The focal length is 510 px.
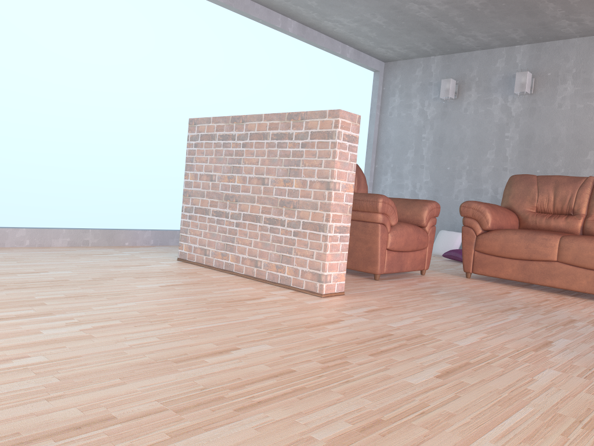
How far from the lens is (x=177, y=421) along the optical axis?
3.97ft

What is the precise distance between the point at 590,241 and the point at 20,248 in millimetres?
4132

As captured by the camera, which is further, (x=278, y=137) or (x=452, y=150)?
(x=452, y=150)

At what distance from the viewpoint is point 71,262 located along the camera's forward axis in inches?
130

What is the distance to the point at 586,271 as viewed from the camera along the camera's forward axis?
12.2ft

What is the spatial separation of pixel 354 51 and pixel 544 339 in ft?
16.1

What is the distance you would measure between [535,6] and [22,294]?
474 cm

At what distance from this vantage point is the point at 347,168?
295cm

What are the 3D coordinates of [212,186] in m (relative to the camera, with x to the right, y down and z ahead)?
(-0.59, -0.26, 3.60)

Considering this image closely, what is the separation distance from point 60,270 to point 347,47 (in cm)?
462

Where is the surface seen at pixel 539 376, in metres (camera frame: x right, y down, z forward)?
(0.85, 0.54, 1.81)

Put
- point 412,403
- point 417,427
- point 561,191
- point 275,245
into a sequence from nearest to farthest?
point 417,427 < point 412,403 < point 275,245 < point 561,191

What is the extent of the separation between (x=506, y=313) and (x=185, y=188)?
233 cm

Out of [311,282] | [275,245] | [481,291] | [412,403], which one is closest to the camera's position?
[412,403]

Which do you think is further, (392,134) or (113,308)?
(392,134)

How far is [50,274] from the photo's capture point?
2.86 metres

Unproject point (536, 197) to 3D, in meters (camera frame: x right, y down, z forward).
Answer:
(2.15, -0.23, 4.63)

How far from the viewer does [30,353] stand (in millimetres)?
1581

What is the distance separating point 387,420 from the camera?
4.35ft

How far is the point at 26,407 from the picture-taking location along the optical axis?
1.21 meters

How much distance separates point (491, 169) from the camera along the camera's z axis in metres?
5.96

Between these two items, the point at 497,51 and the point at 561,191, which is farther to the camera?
the point at 497,51

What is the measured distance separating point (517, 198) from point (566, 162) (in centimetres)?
113
